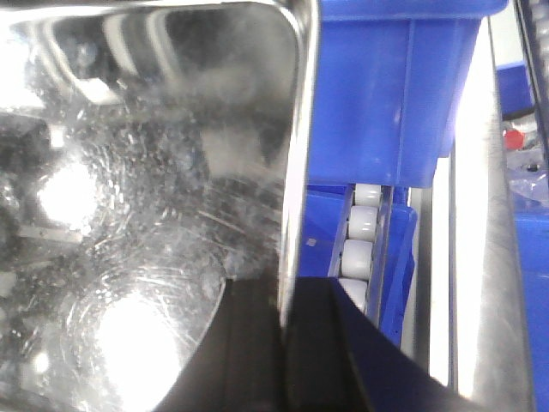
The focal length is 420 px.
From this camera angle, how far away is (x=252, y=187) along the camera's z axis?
0.161 meters

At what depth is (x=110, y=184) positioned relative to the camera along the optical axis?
0.595ft

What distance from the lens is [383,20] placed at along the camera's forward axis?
0.250m

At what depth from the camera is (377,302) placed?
0.355 meters

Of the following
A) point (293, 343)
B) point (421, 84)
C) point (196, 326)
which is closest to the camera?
point (293, 343)

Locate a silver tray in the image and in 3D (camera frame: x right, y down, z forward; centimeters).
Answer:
(147, 172), at (-5.3, -0.9, 17.5)

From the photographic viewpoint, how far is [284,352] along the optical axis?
0.092 metres

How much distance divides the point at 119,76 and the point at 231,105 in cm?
5.7

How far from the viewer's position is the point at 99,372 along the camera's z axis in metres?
0.167

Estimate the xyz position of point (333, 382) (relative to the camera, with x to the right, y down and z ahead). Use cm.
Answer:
(1.1, 3.6, 8.0)

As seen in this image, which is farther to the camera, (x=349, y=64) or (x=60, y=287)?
(x=349, y=64)

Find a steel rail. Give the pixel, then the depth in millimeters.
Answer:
[480,239], 295 millimeters

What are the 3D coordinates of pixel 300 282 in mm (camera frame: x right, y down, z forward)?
(7, 24, 115)

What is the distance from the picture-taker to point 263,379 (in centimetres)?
8.3

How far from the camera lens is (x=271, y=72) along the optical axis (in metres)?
0.174

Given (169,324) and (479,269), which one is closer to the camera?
(169,324)

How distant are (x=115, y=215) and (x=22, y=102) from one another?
0.084 metres

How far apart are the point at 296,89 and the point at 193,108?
0.146ft

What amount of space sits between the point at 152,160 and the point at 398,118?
0.660 feet
